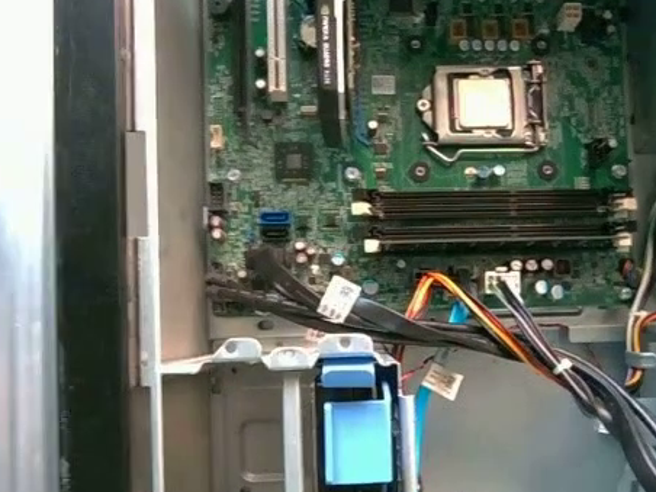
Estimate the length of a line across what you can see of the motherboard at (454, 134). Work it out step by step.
Real size: about 24.2 cm
Endpoints: (209, 134), (627, 134)
Apparent size = 627 - 209 = 418 px
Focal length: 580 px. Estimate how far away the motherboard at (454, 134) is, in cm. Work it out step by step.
Distance = focal length * real size / apparent size = 580 * 24.2 / 418 = 33.6 cm
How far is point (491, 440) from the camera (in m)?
0.347
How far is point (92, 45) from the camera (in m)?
0.164
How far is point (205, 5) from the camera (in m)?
0.324
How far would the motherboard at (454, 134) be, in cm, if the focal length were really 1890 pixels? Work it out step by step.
Distance = focal length * real size / apparent size = 1890 * 24.2 / 418 = 109.4 cm
